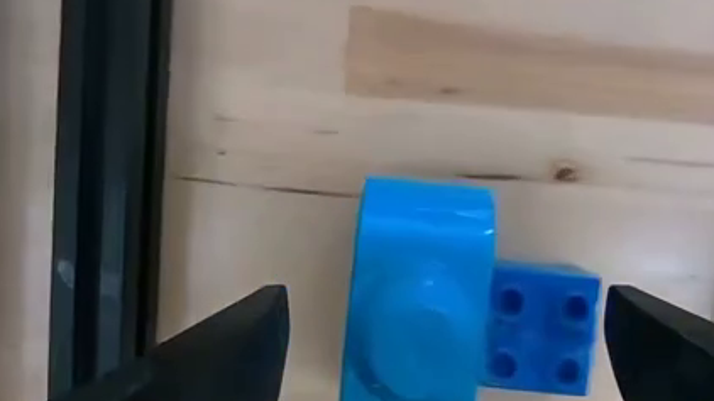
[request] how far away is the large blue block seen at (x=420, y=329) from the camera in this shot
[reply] Around 0.115 m.
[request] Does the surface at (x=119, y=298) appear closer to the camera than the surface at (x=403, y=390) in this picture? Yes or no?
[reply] No.
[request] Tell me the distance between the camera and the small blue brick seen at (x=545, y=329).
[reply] Around 0.136 m.
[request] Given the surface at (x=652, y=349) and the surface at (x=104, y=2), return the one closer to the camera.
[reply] The surface at (x=652, y=349).
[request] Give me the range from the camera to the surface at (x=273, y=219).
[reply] Around 0.162 m.
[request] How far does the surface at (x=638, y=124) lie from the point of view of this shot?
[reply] Around 0.149 m.
